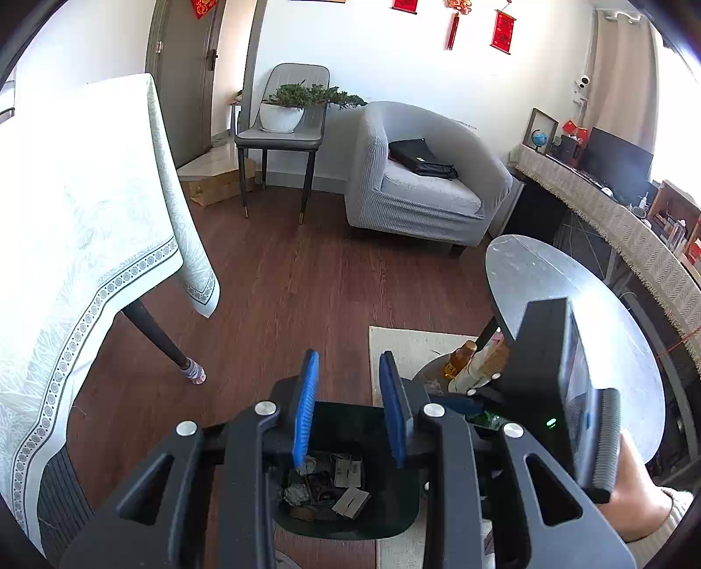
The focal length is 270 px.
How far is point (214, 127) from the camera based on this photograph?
2.148 m

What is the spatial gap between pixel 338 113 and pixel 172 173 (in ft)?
4.367

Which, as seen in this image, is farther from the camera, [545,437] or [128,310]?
[128,310]

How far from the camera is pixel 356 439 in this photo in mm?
508

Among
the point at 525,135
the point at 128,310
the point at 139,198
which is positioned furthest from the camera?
the point at 525,135

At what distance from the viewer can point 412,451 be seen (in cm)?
6.6

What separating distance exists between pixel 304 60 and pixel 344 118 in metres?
0.447

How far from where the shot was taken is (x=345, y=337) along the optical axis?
2.815ft

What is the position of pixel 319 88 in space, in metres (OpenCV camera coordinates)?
(-0.149, -1.050, 1.109)

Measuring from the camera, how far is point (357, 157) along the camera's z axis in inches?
40.22

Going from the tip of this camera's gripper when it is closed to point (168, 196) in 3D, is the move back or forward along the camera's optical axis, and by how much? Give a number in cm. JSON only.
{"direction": "forward", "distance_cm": 17.1}

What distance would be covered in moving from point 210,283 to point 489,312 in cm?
108.1

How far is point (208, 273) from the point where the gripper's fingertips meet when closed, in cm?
38.9

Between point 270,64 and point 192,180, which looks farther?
point 192,180

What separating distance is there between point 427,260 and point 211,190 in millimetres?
1244

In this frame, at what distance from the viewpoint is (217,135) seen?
7.740 ft

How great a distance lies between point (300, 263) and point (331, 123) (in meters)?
0.900

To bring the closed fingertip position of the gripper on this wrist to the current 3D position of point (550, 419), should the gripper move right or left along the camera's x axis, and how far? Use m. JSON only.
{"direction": "right", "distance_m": 0.086}

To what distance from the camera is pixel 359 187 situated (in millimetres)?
1053

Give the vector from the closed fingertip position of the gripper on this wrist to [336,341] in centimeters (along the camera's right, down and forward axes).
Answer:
(-3.8, 12.7, 70.9)

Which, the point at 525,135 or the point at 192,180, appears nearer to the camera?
the point at 525,135

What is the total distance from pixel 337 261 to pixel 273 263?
0.271 m

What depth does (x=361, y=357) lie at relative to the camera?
2.653ft

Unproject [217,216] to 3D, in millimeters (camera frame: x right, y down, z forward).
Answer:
(-691, -387, 1269)

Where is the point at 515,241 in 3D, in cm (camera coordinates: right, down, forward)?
(30.9, -9.0, 42.3)

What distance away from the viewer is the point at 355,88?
1.221m

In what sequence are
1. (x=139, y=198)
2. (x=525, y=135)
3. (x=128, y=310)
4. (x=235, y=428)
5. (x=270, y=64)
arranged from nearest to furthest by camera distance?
(x=235, y=428)
(x=139, y=198)
(x=128, y=310)
(x=270, y=64)
(x=525, y=135)
